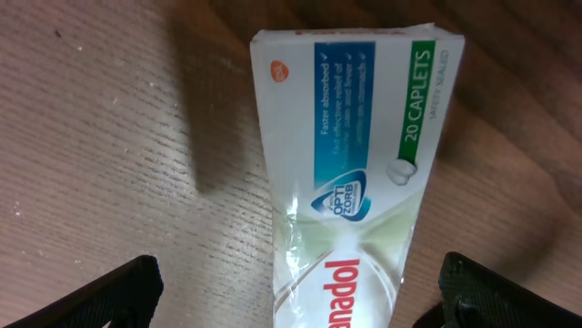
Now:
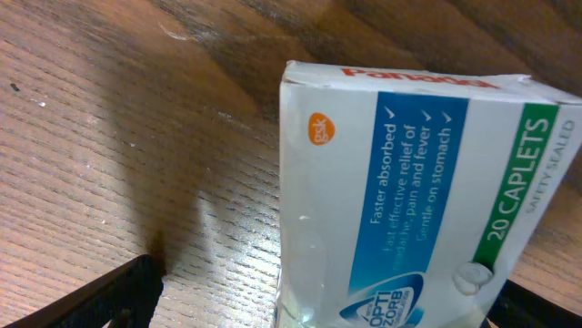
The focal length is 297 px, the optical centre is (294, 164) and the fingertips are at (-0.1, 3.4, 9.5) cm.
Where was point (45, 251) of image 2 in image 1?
[76, 176]
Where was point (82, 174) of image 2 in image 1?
[109, 108]
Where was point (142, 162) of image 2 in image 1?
[159, 99]
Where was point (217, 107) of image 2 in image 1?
[220, 55]
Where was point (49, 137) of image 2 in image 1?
[83, 76]
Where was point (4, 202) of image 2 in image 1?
[45, 133]
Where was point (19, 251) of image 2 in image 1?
[55, 176]
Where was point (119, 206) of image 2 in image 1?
[139, 136]
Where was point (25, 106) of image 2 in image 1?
[66, 50]
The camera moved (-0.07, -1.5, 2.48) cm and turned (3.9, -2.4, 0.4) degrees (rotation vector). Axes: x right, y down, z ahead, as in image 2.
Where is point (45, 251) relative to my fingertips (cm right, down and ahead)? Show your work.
Same point in image 1: (76, 176)
Lens distortion: small
With the camera's turn undone = (76, 176) rotated by (-3.9, 2.4, -0.4) degrees = (94, 197)
Parallax in y = 197 - 251 = -54 px
Pixels from centre = 197 - 164 = 33 px
Depth = (focal length * move down - pixels from centre * move ahead) / parallax = (297 * (-1.5) - 33 * 2.48) / (-54) = (-445.5 - 81.84) / (-54) = -527.34 / (-54) = 9.8 cm
Right of the camera ~ -8.4 cm
Down from the camera ~ 2.9 cm
From the fingertips = (right, down, depth) - fingertips = (-8.4, 2.9, 9.8) - (-0.1, 3.4, 9.5) = (-8.3, -0.5, 0.3) cm
Is that point where the fingertips would close? no
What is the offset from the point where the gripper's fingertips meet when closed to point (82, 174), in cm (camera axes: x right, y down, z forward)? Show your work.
Same point in image 1: (109, 108)
Lens distortion: small
With the camera's turn undone = (109, 108) rotated by (-3.9, 2.4, -0.4) degrees = (127, 131)
Parallax in x = 127 - 82 = 45 px
Pixels from centre = 127 - 294 = -167 px
Depth = (focal length * move right - pixels from centre * move ahead) / parallax = (297 * (-0.07) - (-167) * 2.48) / 45 = (-20.79 - (-414.16)) / 45 = 393.37 / 45 = 8.7 cm
Right of the camera = (x - centre x) * depth / focal length = (82 - 294) * 8.7 / 297 = -6.2 cm
Down from the camera = (y - centre y) * depth / focal length = (174 - 164) * 8.7 / 297 = 0.3 cm
From the fingertips = (right, down, depth) - fingertips = (-6.2, 0.3, 8.7) - (-0.1, 3.4, 9.5) = (-6.1, -3.1, -0.8) cm
Is that point where the fingertips would close? no
